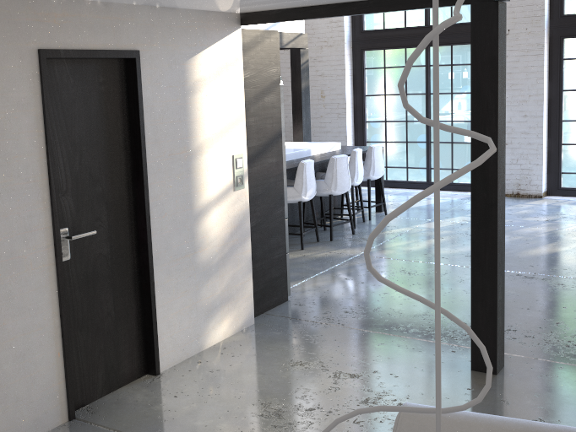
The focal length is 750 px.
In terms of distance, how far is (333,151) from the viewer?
9510 mm

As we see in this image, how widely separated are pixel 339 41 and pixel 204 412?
8652mm

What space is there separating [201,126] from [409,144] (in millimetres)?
7377

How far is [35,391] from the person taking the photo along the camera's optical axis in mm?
3908

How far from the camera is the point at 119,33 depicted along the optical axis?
4242mm

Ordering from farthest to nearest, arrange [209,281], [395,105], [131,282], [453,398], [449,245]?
[395,105] → [449,245] → [209,281] → [131,282] → [453,398]

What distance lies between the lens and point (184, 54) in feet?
15.6

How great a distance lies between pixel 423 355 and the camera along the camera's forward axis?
4932 millimetres

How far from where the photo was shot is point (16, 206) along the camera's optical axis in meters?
3.71

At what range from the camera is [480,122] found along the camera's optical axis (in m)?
4.36

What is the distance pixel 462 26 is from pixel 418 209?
2982mm

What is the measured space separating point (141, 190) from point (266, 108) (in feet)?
5.20

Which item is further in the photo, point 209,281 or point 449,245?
point 449,245

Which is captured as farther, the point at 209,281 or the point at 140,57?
the point at 209,281

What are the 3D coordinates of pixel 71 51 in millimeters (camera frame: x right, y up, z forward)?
(-1156, 877, 3924)

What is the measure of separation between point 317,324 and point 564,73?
22.0ft

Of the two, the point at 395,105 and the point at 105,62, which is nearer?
the point at 105,62

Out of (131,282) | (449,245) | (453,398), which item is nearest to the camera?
(453,398)

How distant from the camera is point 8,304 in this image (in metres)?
3.72

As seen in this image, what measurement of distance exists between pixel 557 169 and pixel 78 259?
827cm

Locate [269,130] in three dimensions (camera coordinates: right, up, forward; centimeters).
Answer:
(-14, 67, 580)

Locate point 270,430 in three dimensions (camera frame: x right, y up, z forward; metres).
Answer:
(-0.09, -1.12, 3.95)

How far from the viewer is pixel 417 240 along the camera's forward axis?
829 cm
